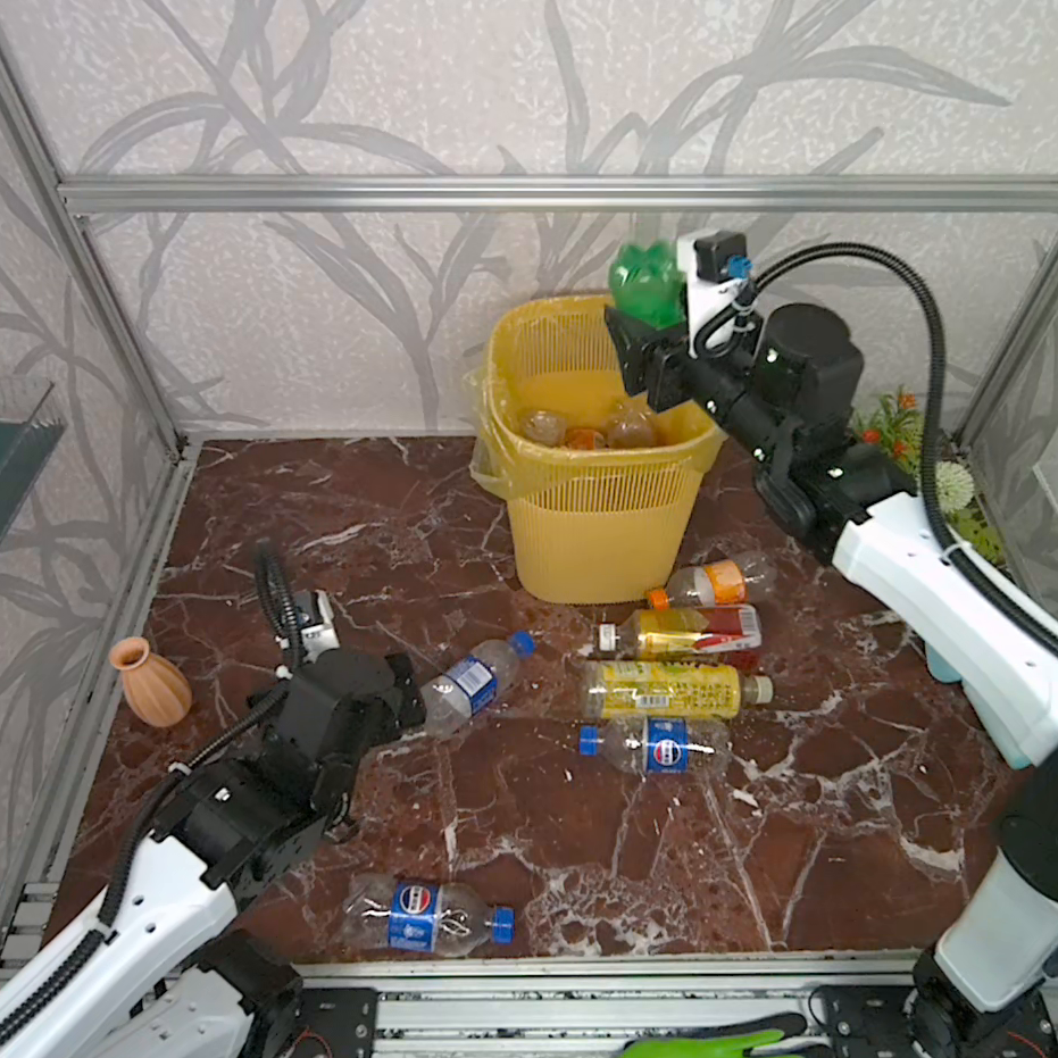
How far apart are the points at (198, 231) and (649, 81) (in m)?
0.558
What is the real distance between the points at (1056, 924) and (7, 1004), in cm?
61.1
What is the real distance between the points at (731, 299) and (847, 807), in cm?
57.3
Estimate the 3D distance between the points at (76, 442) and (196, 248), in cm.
28.3
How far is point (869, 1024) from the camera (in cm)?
75.0
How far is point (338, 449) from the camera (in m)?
1.223
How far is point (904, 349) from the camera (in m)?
1.166
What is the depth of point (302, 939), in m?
0.806
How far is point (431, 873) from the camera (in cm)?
84.5
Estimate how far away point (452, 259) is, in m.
1.053
